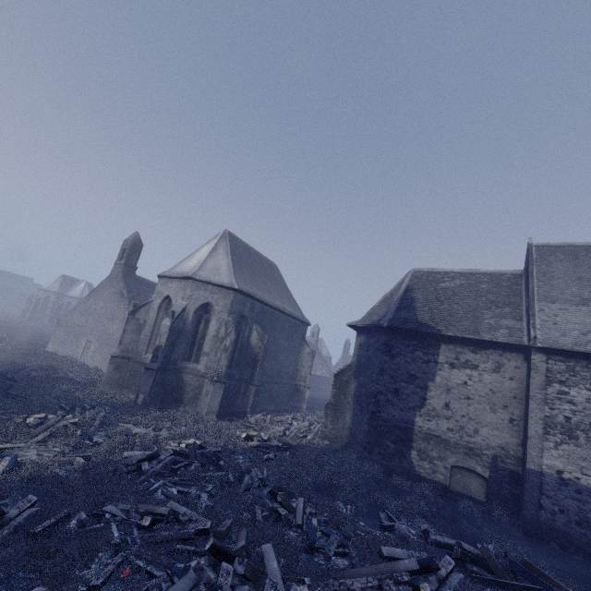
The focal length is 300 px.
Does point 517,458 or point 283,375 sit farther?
point 283,375

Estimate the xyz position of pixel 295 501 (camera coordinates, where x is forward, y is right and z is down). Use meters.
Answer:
(8.88, 0.01, 6.20)

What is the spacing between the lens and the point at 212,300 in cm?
1759

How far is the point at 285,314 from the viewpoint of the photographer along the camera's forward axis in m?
22.9

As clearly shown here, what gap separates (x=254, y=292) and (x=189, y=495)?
13289 millimetres

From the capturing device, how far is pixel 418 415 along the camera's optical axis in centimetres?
1403

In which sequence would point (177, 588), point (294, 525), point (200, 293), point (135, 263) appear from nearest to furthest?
1. point (177, 588)
2. point (294, 525)
3. point (200, 293)
4. point (135, 263)

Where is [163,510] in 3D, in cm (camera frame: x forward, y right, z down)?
(647, -288, 470)

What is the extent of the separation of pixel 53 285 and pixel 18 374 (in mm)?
66977

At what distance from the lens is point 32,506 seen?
5.82 meters

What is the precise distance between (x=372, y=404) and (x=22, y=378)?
18.4 meters

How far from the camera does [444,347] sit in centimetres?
1435

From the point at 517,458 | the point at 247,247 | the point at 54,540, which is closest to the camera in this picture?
the point at 54,540

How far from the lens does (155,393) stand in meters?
15.5

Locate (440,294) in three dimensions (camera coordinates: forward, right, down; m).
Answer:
(16.70, 8.17, -0.08)

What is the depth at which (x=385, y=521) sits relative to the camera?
9.03 m

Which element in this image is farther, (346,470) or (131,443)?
(346,470)

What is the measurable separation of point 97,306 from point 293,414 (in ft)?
68.6

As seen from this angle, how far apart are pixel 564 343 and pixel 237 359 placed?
640 inches

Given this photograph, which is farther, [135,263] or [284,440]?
[135,263]

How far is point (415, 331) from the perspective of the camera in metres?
15.2

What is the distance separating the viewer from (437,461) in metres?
13.2

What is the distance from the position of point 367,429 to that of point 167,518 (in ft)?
35.8
